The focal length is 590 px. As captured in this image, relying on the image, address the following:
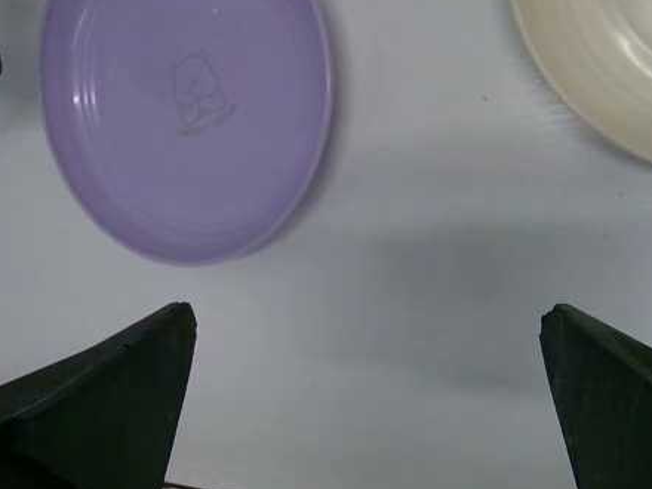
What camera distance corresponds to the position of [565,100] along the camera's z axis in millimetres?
235

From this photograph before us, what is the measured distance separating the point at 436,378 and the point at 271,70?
18.8 centimetres

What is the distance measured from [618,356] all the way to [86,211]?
0.34 meters

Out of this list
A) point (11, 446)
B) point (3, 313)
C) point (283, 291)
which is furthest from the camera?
point (3, 313)

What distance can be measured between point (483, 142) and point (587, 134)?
4.8 cm

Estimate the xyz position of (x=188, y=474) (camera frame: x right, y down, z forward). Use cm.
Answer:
(-9.2, 15.6, 40.7)

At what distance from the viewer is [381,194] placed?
11.99 inches

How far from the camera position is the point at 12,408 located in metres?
0.09

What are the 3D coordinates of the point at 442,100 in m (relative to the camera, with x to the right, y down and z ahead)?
(0.057, -0.071, 0.281)

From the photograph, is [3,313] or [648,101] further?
[3,313]

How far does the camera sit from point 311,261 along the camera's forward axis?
1.086 ft

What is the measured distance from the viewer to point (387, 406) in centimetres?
32.7

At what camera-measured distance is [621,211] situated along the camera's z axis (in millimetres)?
253

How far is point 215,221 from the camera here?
1.150 ft

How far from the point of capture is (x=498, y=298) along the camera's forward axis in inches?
11.28

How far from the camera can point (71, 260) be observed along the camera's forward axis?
418mm

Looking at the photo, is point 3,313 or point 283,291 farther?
point 3,313

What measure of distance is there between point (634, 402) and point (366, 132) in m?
0.23

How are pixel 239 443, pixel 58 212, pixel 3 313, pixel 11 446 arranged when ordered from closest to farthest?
pixel 11 446
pixel 239 443
pixel 58 212
pixel 3 313

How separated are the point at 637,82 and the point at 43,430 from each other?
0.25m

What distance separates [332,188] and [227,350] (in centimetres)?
12.8

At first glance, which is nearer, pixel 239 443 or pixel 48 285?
pixel 239 443

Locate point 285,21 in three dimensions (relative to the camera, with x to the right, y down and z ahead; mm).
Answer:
(-21, -118, 306)
